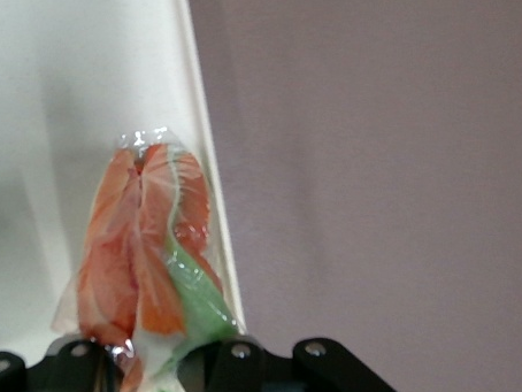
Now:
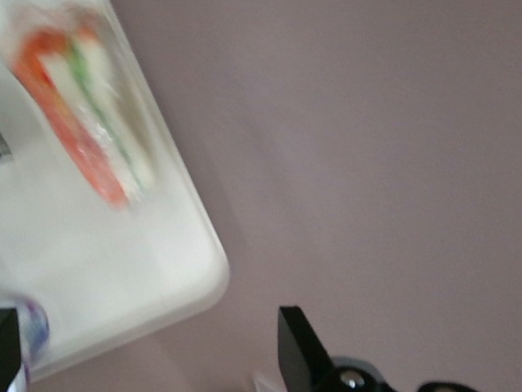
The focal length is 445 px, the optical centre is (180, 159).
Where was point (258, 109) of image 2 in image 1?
[373, 354]
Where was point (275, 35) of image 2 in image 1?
[420, 257]
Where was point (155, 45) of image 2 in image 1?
[259, 233]
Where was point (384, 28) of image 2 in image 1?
out of view
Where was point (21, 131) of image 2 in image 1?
[22, 312]
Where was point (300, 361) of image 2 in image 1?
on the gripper
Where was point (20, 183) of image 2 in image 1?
out of view
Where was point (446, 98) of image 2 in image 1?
out of view
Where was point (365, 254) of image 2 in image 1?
out of view
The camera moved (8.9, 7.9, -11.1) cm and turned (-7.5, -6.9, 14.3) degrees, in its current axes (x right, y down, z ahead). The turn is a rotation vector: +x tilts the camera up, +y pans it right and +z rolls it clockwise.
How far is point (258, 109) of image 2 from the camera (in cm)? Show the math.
Same point in image 1: (373, 354)
Lens distortion: small
Without the rotation = (373, 354) rotated by (7.5, 6.9, -14.3) degrees = (468, 238)
Parallax in x = 468 - 258 = 210 px
Pixels from centre = 468 - 180 = 288 px
Depth = (focal length · move right - pixels from centre · move ahead) / parallax = (445 · 8.9 - 288 · (-11.1)) / 210 = (3960.5 - (-3196.8)) / 210 = 7157.3 / 210 = 34.1 cm
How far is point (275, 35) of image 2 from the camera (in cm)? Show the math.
Same point in image 1: (420, 257)
Lens distortion: small
Without the rotation = (420, 257) rotated by (7.5, 6.9, -14.3) degrees = (502, 130)
Parallax in x = 502 - 275 = 227 px
Pixels from centre = 502 - 180 = 322 px
Depth = (focal length · move right - pixels from centre · move ahead) / parallax = (445 · 8.9 - 322 · (-11.1)) / 227 = (3960.5 - (-3574.2)) / 227 = 7534.7 / 227 = 33.2 cm
